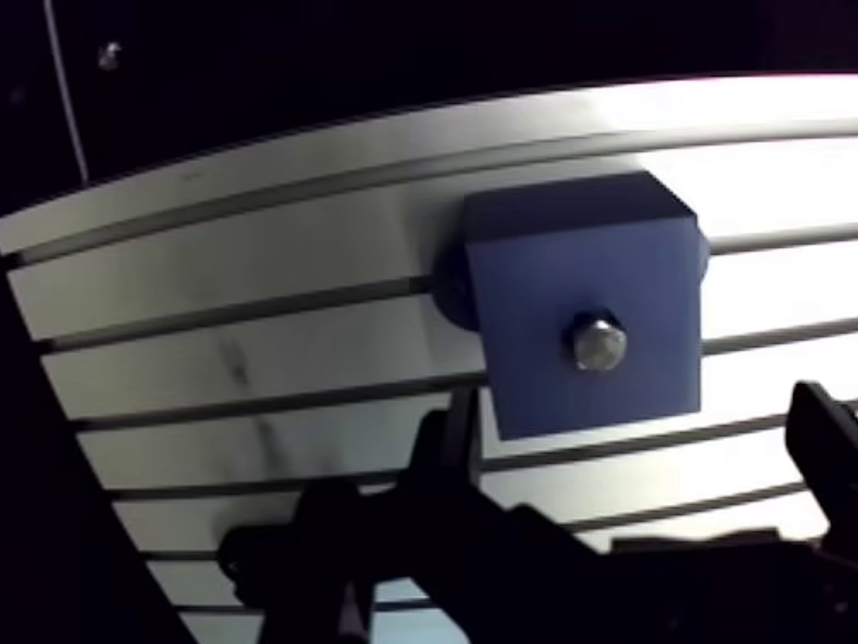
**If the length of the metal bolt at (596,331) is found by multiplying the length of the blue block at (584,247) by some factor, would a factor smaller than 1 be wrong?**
No

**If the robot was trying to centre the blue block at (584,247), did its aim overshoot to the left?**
Yes

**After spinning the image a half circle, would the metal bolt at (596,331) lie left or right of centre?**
Left

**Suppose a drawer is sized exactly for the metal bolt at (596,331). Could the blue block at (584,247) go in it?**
No

